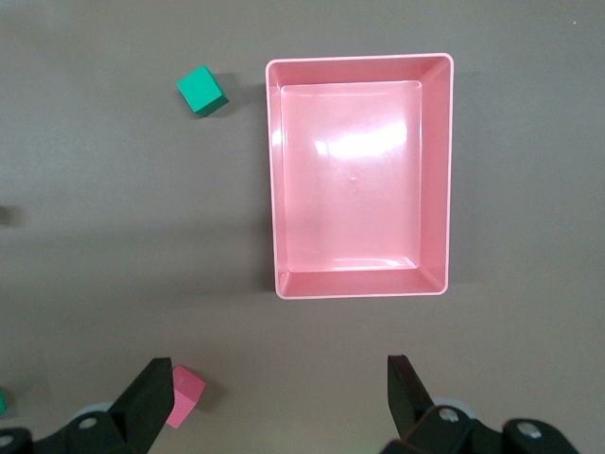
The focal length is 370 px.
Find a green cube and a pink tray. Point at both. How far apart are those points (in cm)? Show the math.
Green cube: pixel (204, 96), depth ≈ 52.1 cm
Pink tray: pixel (360, 125), depth ≈ 56.9 cm
Difference in the image plane ≈ 23.2 cm
Depth difference = 56.9 − 52.1 = 4.8 cm
Straight-line distance = √(difference in the image plane² + depth difference²) = √(23.2² + 4.8²) = 23.7 cm
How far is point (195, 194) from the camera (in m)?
0.59
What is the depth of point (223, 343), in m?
0.64
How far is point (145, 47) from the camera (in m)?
0.56
